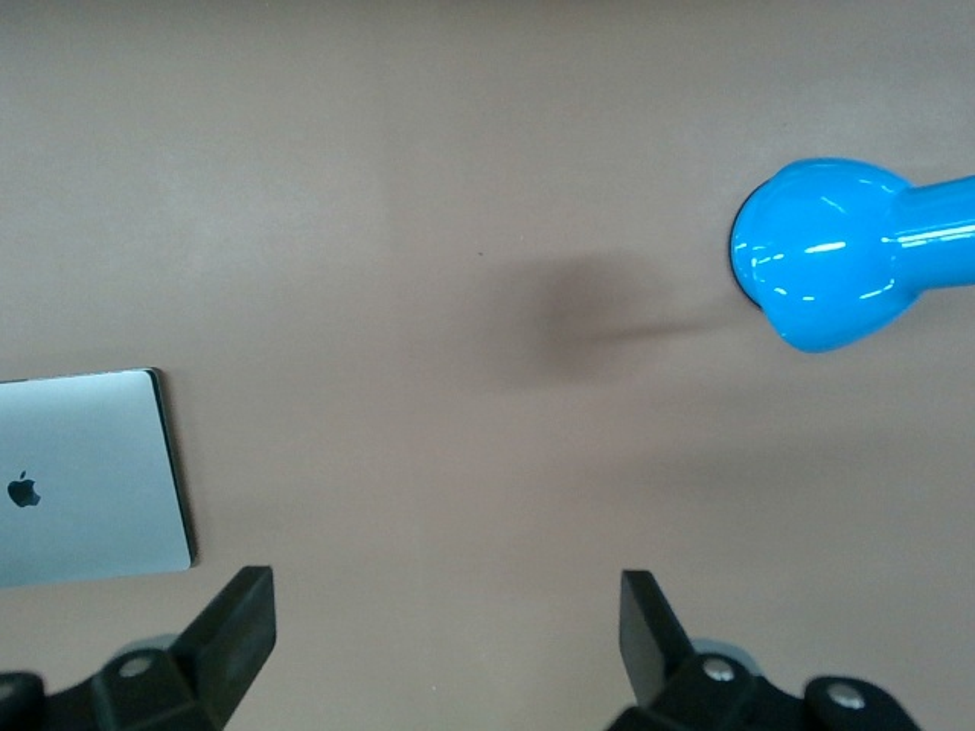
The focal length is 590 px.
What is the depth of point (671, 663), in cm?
11.2
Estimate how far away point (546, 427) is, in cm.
59.1
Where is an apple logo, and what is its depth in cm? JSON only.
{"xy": [22, 494], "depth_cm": 58.7}
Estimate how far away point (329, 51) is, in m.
0.534
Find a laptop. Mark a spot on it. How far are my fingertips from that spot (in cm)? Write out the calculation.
Where the fingertips would meet: at (452, 582), depth ~ 16.4 cm
Laptop: at (93, 509), depth ~ 59.0 cm
Ahead = object depth - fingertip depth = 59.0 - 16.4 = 42.6 cm
Right of the fingertips ~ -39.1 cm
Down from the fingertips ~ 8.3 cm
Distance = sqrt(ahead**2 + right**2 + down**2) = sqrt(42.6**2 + (-39.1)**2 + 8.3**2) = 58.4 cm
